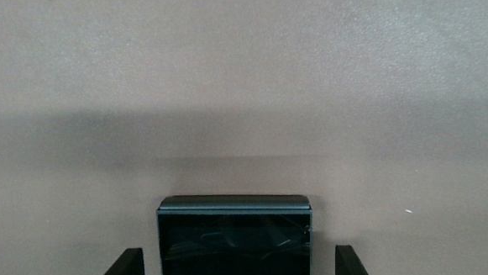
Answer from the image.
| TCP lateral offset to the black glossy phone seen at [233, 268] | left by 0.2 centimeters |
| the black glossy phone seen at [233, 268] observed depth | 14.7 centimeters |
